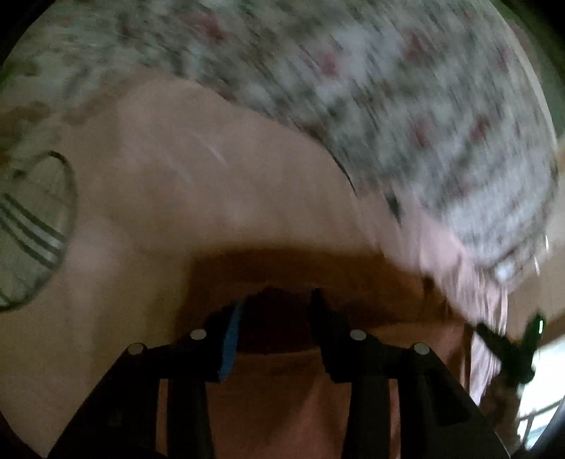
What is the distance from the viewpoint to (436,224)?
0.312m

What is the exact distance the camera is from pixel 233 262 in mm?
160

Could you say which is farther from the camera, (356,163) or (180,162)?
(356,163)

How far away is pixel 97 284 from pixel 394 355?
0.587ft

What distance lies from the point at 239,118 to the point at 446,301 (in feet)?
1.257

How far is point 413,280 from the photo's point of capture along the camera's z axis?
0.240 meters

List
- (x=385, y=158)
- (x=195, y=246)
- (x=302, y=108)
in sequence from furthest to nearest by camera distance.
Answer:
(x=385, y=158) > (x=302, y=108) > (x=195, y=246)

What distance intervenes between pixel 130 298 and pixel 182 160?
11.6 centimetres

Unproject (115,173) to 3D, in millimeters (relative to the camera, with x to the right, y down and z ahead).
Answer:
(-128, -50, 131)

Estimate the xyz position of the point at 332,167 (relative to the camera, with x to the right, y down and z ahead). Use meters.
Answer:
(0.062, -0.079, 0.232)

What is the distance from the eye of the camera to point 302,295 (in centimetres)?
17.0

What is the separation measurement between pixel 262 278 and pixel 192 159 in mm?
115

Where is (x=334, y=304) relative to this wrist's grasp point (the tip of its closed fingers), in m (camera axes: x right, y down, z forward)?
(0.051, 0.025, 0.052)

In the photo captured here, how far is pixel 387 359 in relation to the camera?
6.6 centimetres

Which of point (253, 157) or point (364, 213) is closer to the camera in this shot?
point (253, 157)

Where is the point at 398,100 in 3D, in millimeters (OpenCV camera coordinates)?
(135, -152, 180)

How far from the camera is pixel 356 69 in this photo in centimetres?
16.3

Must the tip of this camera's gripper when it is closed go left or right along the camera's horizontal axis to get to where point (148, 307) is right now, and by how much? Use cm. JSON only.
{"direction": "left", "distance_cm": 8.8}

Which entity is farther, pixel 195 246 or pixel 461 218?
pixel 461 218

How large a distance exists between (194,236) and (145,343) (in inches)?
3.36

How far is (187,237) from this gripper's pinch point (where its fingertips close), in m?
0.076

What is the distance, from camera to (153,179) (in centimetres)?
14.7

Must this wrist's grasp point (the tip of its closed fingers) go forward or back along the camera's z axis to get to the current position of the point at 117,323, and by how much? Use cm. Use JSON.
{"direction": "back", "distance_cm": 2.1}

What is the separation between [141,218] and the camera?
0.136m

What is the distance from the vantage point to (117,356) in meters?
0.100

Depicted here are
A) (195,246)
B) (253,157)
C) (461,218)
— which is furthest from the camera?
(461,218)

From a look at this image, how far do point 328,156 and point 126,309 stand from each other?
0.809ft
